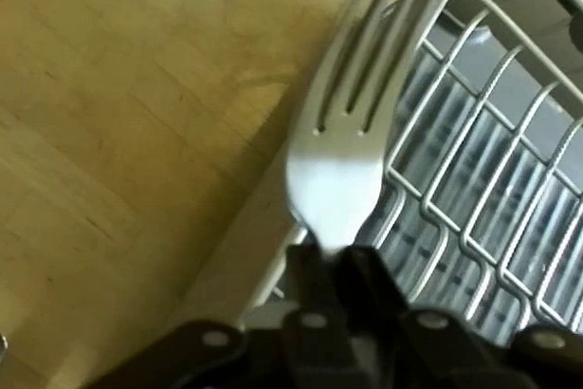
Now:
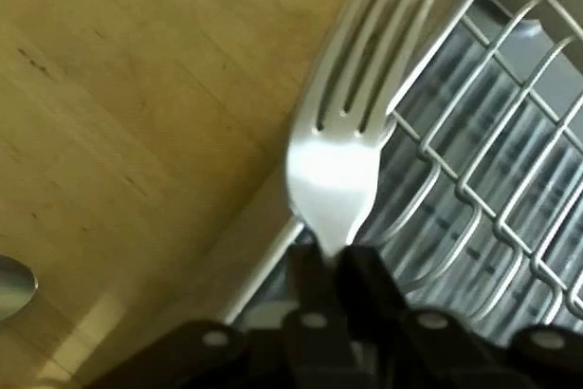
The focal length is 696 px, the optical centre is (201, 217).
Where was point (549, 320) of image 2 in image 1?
[523, 323]
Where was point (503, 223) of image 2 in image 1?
[468, 236]
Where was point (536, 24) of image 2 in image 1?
[485, 30]
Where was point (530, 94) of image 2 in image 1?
[485, 105]
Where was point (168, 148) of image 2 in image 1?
[130, 187]
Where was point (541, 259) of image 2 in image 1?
[506, 267]
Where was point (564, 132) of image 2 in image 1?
[520, 139]
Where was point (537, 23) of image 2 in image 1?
[486, 30]
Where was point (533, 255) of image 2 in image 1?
[498, 265]
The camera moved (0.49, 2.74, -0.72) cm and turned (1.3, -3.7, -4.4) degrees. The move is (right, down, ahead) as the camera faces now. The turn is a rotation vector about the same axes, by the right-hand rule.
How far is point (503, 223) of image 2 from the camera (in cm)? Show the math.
In image 1: (468, 236)
Lens distortion: small
Corrected for the turn = (468, 236) rotated by (-1.3, 3.7, 4.4) degrees = (518, 275)
Disparity in y = 275 - 223 = 52 px
Pixels from centre = 275 - 217 = 58 px
Depth = (focal length * move down - pixels from centre * move ahead) / disparity = (696 * 2.74 - 58 * (-0.72)) / 52 = (1907.04 - (-41.76)) / 52 = 1948.8 / 52 = 37.5 cm
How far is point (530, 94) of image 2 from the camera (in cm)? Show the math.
In image 1: (485, 105)
Lens distortion: small
Corrected for the turn = (485, 105) rotated by (-1.3, 3.7, 4.4) degrees = (545, 142)
Disparity in y = 142 - 94 = 48 px
Pixels from centre = 142 - 217 = -75 px
Depth = (focal length * move down - pixels from centre * move ahead) / disparity = (696 * 2.74 - (-75) * (-0.72)) / 48 = (1907.04 - 54) / 48 = 1853.04 / 48 = 38.6 cm
